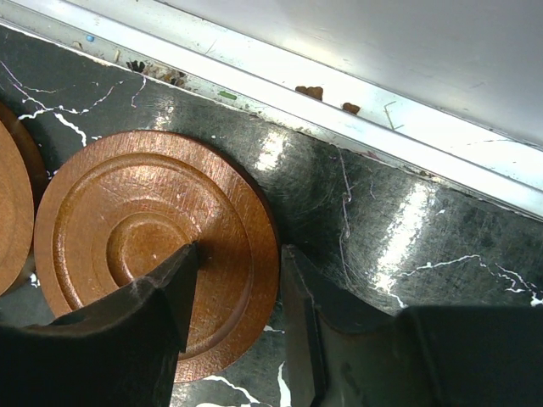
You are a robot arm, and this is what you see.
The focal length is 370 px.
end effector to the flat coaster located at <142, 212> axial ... 1.3 cm
